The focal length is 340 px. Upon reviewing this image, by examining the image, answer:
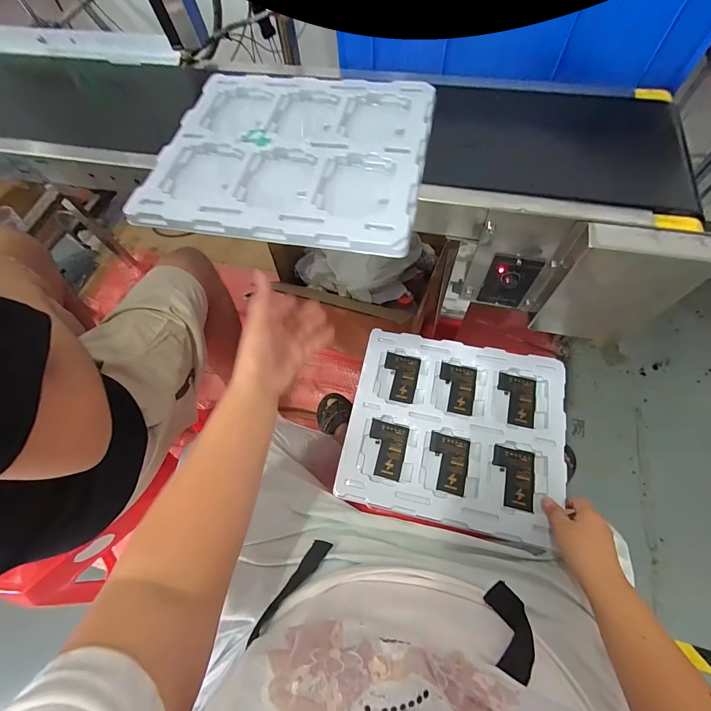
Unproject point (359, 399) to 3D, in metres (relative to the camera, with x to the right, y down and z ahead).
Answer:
(0.007, 0.071, 0.551)

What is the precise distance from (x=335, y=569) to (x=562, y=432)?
0.375m

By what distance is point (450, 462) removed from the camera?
1.678 feet

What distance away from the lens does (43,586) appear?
20.57 inches

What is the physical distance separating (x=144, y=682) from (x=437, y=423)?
428 millimetres

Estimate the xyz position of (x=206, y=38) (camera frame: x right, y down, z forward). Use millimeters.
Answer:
(-216, -460, 499)

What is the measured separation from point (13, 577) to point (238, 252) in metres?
1.174

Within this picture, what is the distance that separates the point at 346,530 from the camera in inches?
17.60

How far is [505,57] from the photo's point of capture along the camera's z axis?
0.561 metres

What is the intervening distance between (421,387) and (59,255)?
1.492 meters

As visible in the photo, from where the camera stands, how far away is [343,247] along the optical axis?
35.8cm

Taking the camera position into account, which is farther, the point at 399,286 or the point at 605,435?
the point at 605,435

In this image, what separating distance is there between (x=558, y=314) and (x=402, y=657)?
1.797ft

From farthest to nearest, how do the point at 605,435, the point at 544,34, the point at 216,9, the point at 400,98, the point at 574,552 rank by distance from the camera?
the point at 605,435 > the point at 216,9 > the point at 544,34 > the point at 400,98 > the point at 574,552

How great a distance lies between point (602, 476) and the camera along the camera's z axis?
963 millimetres

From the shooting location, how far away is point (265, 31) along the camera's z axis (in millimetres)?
692

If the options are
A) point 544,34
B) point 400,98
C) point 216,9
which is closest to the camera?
point 400,98

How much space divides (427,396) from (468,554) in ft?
0.728

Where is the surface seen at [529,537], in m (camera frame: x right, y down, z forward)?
(0.232, 0.243, 0.459)

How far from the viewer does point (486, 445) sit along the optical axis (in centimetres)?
51.0

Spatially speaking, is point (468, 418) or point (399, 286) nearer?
point (468, 418)

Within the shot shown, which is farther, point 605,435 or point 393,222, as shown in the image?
point 605,435

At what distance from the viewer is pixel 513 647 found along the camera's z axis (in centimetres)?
27.3
